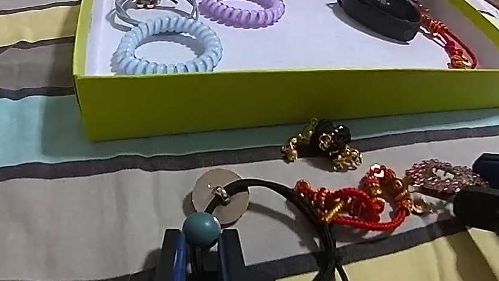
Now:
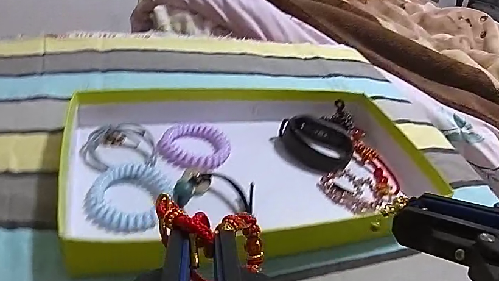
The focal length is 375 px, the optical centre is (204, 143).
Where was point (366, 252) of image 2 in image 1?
[453, 123]
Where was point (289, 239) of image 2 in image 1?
[371, 90]
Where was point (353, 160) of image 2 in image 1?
[420, 31]
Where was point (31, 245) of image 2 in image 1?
[43, 113]
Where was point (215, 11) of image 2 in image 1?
out of view
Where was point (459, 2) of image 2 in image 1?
out of view
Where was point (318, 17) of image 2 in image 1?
out of view
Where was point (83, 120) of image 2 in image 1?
out of view
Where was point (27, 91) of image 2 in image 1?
out of view
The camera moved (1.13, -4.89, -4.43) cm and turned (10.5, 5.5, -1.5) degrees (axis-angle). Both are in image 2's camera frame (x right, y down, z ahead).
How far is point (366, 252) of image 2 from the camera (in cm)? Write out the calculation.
Match in image 1: (453, 123)
Lens distortion: too large to triangulate
Depth by eye: about 23.6 cm
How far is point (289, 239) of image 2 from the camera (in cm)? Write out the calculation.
Match in image 1: (371, 90)
Lens distortion: too large to triangulate
Depth by eye: about 21.2 cm
